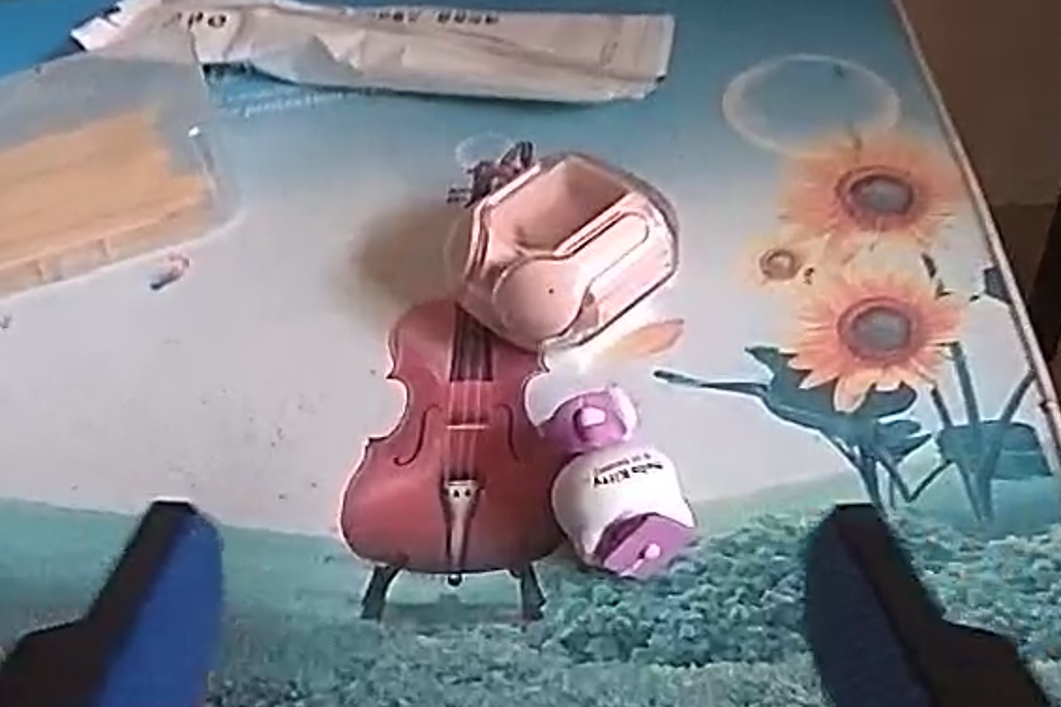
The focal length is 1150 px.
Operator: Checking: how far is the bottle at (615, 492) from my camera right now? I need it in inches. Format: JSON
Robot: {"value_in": 7.8}
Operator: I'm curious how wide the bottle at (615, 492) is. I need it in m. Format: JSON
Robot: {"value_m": 0.022}
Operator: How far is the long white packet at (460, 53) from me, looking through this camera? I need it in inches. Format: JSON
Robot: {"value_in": 12.8}
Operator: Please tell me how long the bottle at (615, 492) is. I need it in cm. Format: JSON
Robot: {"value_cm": 3.5}
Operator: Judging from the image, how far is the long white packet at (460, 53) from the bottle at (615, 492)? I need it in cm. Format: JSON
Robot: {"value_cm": 16.3}
